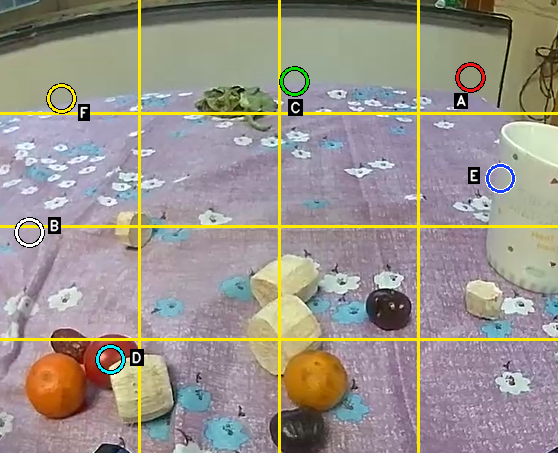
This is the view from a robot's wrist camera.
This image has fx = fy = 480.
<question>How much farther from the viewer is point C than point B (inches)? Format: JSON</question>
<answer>{"answer_in": 37.8}</answer>
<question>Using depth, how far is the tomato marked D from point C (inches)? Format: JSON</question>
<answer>{"answer_in": 48.6}</answer>
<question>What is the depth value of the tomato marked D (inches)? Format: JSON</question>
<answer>{"answer_in": 9.4}</answer>
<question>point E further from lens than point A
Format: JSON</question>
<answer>{"answer": false}</answer>
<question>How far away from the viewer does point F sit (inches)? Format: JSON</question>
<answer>{"answer_in": 52.8}</answer>
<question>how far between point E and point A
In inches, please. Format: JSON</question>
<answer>{"answer_in": 47.8}</answer>
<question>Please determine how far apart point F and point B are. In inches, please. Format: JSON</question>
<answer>{"answer_in": 44.1}</answer>
